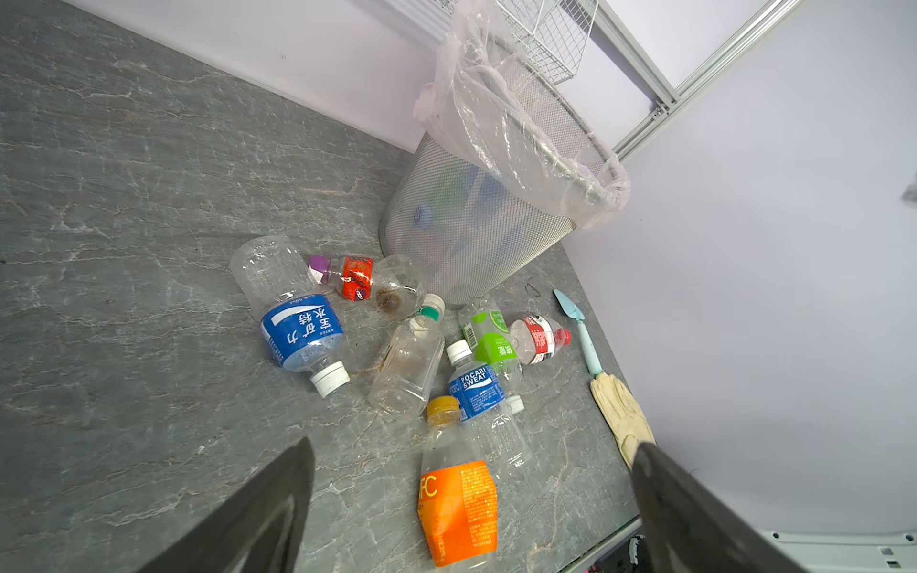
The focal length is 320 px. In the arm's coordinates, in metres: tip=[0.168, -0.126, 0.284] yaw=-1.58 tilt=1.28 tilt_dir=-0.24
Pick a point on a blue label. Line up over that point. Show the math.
Blue label: pixel (475, 388)
Where the gripper would land: (255, 550)
Error right in the picture ≈ 0.186 m
Error up in the picture ≈ 0.155 m
Picture right, in the arm's axes = (cos(yaw), sin(yaw)) = (cos(-1.58), sin(-1.58)) = (-0.009, -1.000)
Picture up, in the arm's axes = (-sin(yaw), cos(yaw)) = (1.000, -0.009)
Move = error right × picture right + error up × picture up = 0.186 × (-0.009, -1.000) + 0.155 × (1.000, -0.009) = (0.153, -0.187) m
Target = tip + move = (0.168, -0.126) + (0.153, -0.187) = (0.321, -0.313) m
Distance to move = √(0.153² + (-0.187)²) = 0.242 m
Already lined up (within 0.02 m)? 0.242 ≥ 0.02, so no
